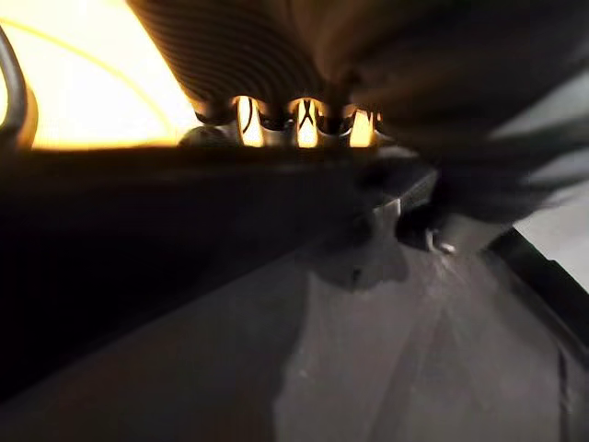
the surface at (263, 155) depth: 68 millimeters
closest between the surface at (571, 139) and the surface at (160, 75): the surface at (571, 139)
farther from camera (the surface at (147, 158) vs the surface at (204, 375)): the surface at (204, 375)
